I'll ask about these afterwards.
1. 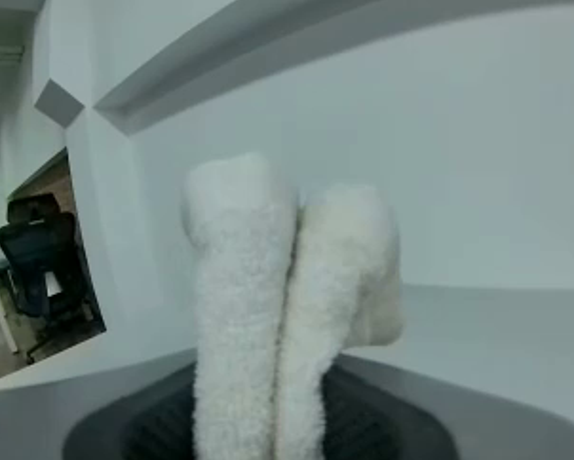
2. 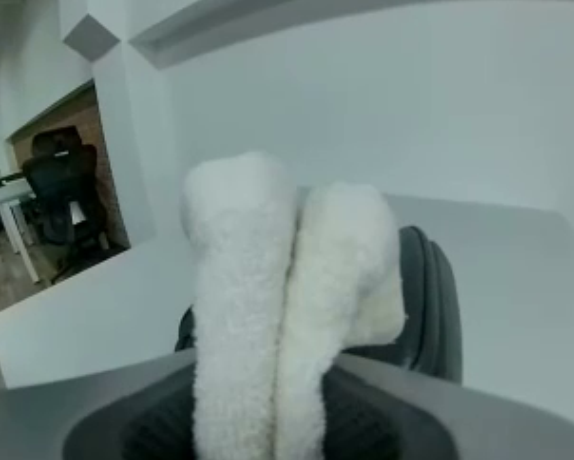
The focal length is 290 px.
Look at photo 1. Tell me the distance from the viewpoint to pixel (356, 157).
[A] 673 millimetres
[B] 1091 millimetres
A
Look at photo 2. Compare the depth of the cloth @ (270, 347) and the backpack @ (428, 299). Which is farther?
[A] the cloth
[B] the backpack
B
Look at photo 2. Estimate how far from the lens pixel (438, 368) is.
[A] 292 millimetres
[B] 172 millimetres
B
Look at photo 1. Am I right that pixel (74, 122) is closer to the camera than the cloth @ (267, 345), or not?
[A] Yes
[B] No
B
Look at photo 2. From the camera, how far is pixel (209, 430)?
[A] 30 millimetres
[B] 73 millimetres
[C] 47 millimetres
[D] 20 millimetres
B
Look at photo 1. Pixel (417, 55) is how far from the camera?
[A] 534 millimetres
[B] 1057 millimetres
A
